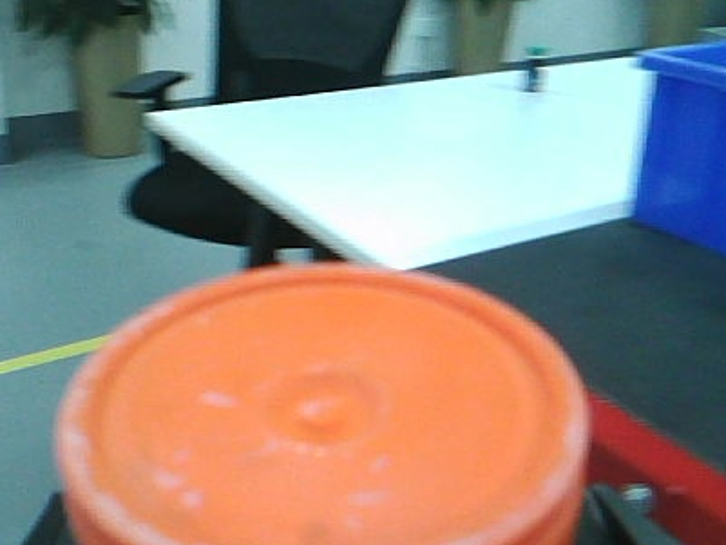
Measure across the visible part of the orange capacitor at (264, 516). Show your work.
Actual span ≈ 4.2 cm
Edge pixels: (69, 516), (578, 516)
Span in pixels = 578 - 69 = 509 px
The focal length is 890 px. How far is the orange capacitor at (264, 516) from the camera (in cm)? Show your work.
Depth = focal length * actual span / span in pixels = 890 * 4.2 / 509 = 7.3 cm
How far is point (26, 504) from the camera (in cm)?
181.6
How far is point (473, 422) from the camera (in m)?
0.077
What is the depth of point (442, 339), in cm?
8.7
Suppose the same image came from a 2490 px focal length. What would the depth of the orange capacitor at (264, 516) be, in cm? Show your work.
Depth = focal length * actual span / span in pixels = 2490 * 4.2 / 509 = 20.5 cm
